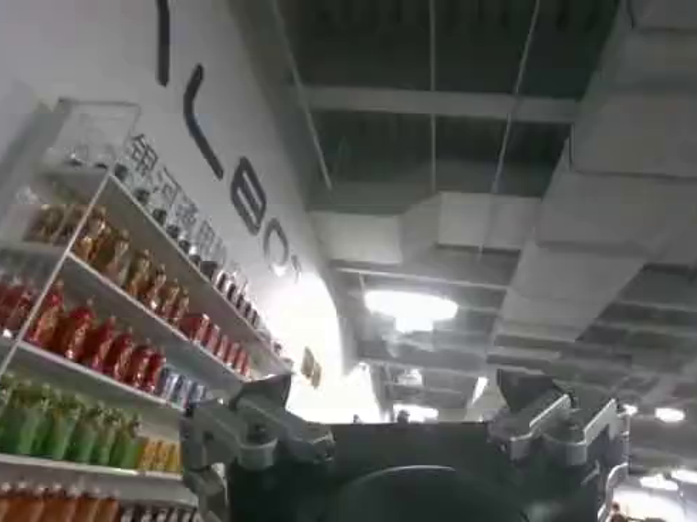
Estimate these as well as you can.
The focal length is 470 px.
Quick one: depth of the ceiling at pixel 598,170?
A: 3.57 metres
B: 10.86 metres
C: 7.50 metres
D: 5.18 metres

A

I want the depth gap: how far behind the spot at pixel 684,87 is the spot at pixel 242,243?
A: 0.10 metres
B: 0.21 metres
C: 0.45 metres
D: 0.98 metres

D

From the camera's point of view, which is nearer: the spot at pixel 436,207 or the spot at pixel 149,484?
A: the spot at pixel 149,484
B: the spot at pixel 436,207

A

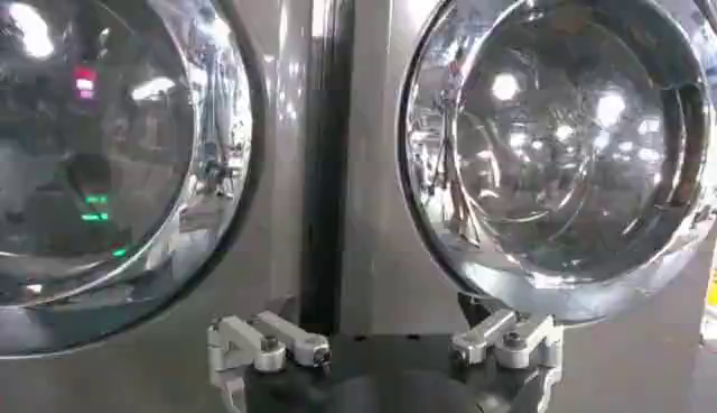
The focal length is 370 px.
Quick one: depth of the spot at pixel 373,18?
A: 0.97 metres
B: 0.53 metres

B

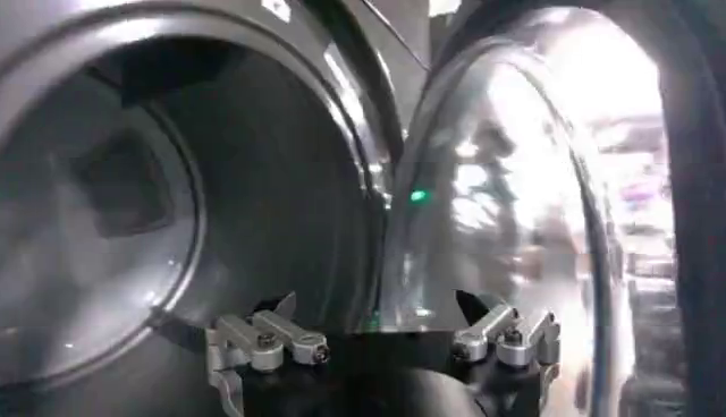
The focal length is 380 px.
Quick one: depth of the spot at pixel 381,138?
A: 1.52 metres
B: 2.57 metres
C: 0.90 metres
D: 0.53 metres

D

